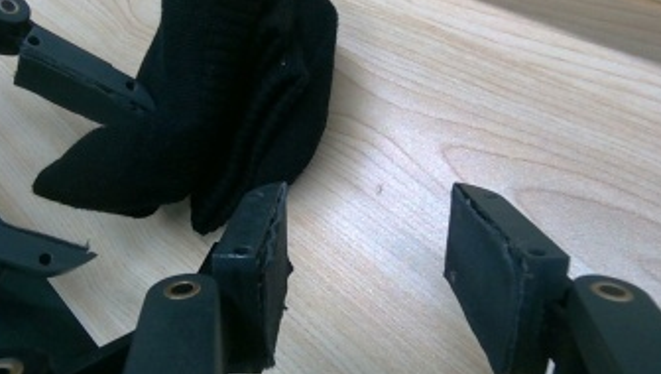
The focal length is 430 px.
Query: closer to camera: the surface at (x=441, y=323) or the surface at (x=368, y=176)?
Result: surface at (x=441, y=323)
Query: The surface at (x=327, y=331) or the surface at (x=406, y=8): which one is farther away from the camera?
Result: surface at (x=406, y=8)
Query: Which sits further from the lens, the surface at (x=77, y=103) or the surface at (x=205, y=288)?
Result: surface at (x=77, y=103)
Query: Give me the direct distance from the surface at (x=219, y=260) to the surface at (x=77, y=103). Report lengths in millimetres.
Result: 105
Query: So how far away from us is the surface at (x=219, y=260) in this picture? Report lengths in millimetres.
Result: 68
